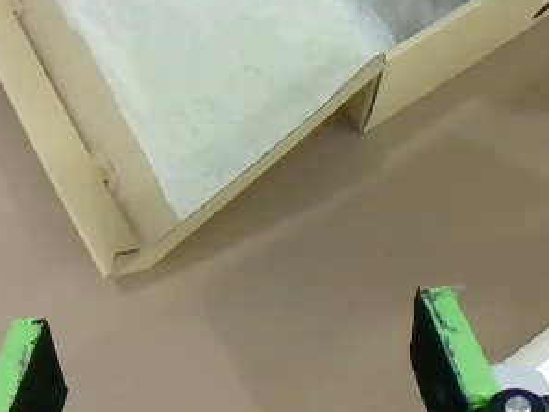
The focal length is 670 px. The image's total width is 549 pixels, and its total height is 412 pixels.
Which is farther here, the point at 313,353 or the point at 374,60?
the point at 313,353

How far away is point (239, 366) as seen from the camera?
1.437 ft

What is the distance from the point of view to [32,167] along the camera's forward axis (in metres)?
0.47

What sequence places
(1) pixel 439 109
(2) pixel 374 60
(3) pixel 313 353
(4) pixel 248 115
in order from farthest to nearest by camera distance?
(1) pixel 439 109, (3) pixel 313 353, (4) pixel 248 115, (2) pixel 374 60

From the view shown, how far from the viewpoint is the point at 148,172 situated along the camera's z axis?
1.493 ft

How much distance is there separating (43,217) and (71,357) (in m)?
0.10

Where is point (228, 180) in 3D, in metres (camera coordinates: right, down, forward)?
(-0.028, -0.016, 0.408)

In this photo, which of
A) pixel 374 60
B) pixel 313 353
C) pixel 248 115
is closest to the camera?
pixel 374 60

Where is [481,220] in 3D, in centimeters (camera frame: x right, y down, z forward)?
(14.7, 1.2, 46.1)

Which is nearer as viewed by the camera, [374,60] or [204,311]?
[374,60]

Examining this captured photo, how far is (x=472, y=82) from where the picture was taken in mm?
488

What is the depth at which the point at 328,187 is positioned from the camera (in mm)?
469

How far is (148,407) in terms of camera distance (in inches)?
16.95

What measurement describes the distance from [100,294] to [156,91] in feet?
0.48

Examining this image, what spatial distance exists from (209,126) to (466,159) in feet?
0.62

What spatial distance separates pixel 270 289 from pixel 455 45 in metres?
0.20

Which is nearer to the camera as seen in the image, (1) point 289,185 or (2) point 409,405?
(2) point 409,405

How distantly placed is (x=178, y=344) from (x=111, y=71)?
0.640 ft

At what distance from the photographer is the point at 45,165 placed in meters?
0.43

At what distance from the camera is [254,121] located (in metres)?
0.40

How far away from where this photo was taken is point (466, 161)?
0.47 m

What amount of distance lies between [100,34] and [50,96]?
0.204ft

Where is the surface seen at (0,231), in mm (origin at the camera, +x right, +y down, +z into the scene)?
(-199, 22, 461)
